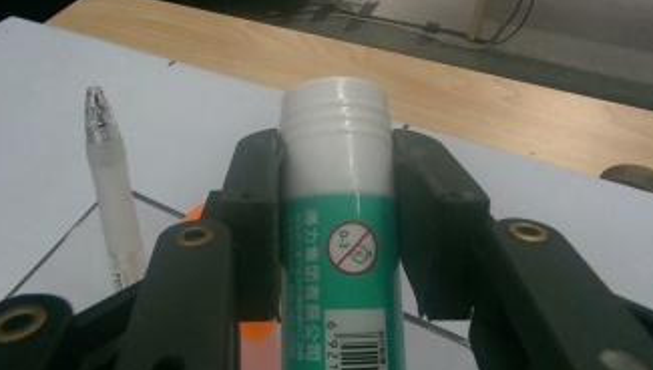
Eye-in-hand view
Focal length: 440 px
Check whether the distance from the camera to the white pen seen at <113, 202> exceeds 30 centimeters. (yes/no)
No.

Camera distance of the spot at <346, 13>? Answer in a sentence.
The picture puts the spot at <346, 13> at a depth of 163.1 centimeters.

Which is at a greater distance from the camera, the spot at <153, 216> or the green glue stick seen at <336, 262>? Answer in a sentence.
When the spot at <153, 216> and the green glue stick seen at <336, 262> are compared by camera distance, the farther is the spot at <153, 216>.

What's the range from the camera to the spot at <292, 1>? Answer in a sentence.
The spot at <292, 1> is at a depth of 154.5 centimeters.

